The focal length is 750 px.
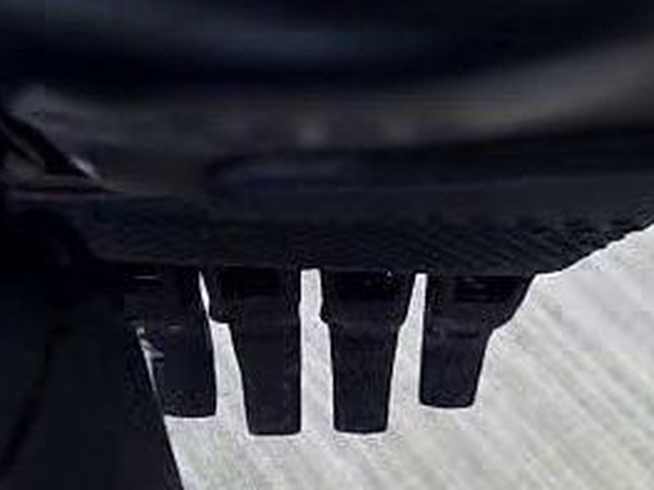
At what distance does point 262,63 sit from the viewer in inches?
2.19

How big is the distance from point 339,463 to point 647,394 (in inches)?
9.50

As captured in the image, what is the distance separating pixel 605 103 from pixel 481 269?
34 mm

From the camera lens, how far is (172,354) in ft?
0.51

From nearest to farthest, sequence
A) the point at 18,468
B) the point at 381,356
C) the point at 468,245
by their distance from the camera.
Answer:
the point at 18,468
the point at 468,245
the point at 381,356

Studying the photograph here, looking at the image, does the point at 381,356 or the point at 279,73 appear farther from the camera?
the point at 381,356

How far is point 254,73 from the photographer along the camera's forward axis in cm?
5.6

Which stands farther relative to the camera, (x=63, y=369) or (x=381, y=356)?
(x=381, y=356)

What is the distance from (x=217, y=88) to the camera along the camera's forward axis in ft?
0.19

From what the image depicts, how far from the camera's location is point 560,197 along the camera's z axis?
0.225 feet

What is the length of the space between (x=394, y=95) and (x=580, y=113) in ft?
0.05

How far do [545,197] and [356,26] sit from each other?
26mm

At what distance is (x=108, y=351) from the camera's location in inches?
2.58

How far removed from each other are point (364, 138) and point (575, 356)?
552 mm

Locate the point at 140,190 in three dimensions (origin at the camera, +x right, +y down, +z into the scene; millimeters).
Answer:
(-16, -4, 64)

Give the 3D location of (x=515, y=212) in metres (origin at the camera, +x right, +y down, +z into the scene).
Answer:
(0.018, -0.003, 0.071)

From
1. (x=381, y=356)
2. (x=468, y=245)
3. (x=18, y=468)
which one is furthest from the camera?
(x=381, y=356)

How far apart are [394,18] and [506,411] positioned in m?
0.54

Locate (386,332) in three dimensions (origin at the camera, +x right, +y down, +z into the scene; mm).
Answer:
(12, 18, 152)

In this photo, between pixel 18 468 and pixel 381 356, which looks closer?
pixel 18 468

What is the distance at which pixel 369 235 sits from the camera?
0.08 m

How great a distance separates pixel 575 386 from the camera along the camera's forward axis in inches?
22.06

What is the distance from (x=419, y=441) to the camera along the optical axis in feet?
1.82
